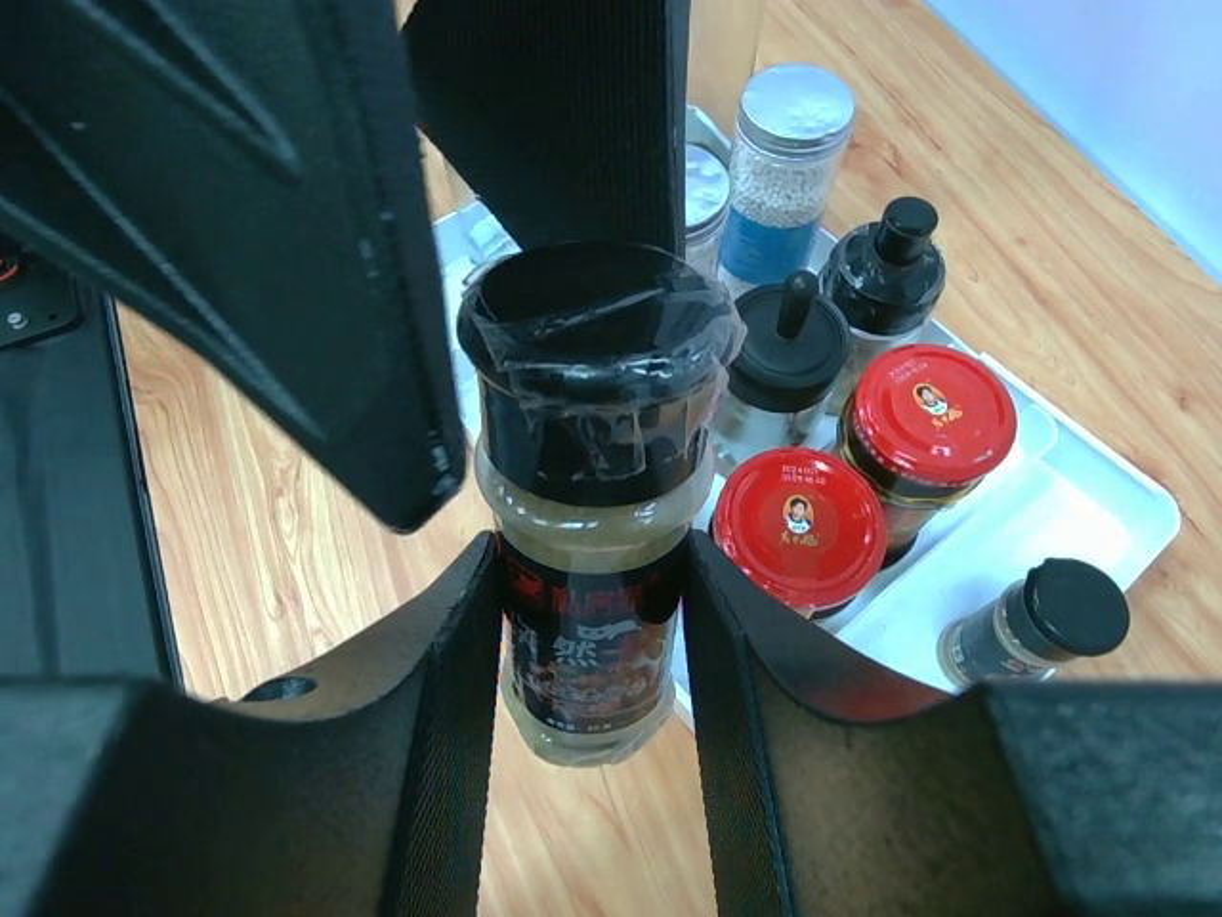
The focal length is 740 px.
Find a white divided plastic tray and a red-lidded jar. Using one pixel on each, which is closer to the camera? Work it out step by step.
White divided plastic tray: pixel (1062, 497), depth ≈ 43.1 cm
Red-lidded jar: pixel (799, 520), depth ≈ 28.4 cm
Depths: 28.4 < 43.1
Answer: red-lidded jar
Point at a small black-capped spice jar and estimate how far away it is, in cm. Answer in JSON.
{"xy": [1062, 612], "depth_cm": 29.8}
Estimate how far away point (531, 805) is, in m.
0.367
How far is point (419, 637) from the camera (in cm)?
9.3
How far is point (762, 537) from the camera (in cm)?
28.1
